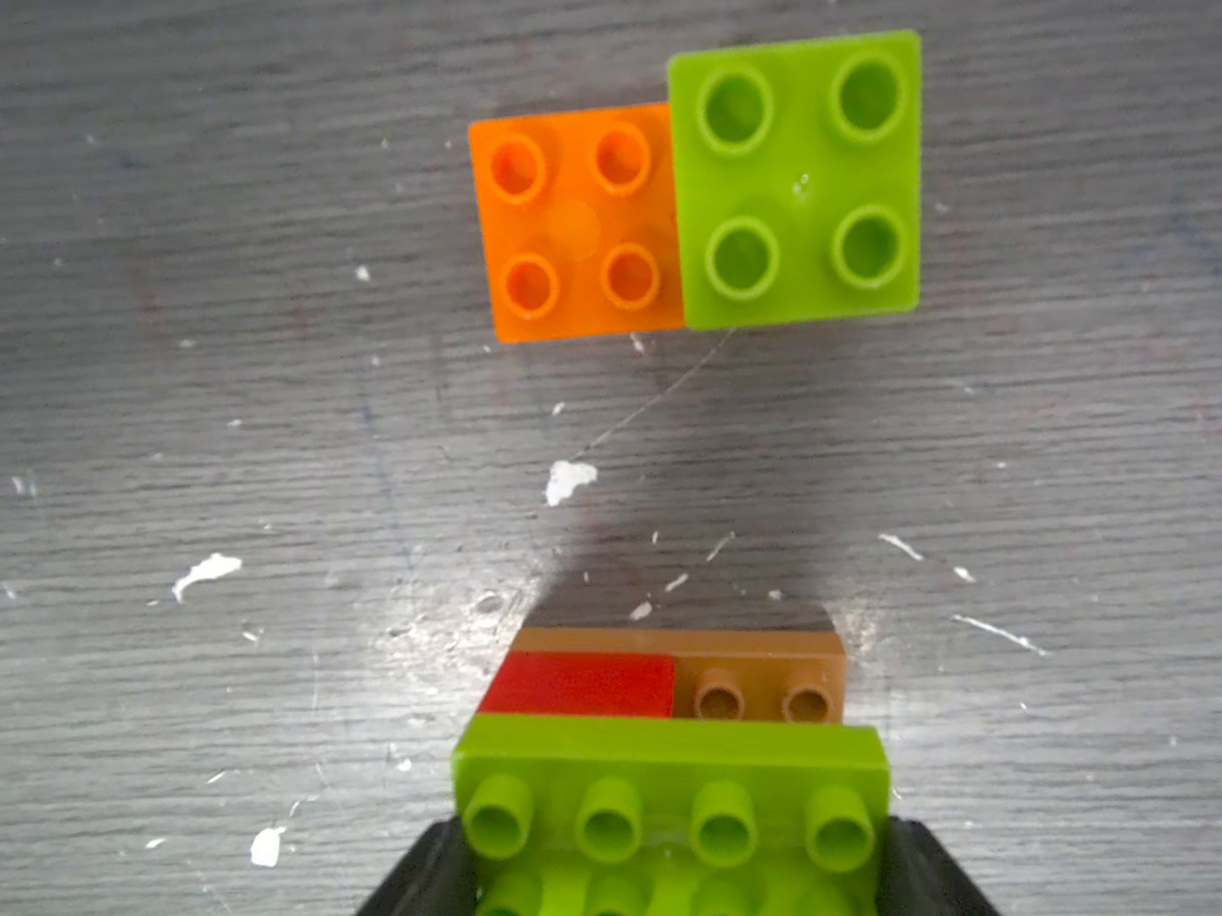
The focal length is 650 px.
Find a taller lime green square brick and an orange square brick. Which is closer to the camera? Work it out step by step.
Taller lime green square brick: at (795, 120), depth: about 7.7 cm
Orange square brick: at (577, 180), depth: about 9.8 cm
Compare the depths: 7.7 < 9.8
Answer: taller lime green square brick
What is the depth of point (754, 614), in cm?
12.6
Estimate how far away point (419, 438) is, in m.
0.12
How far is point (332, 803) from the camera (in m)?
0.14
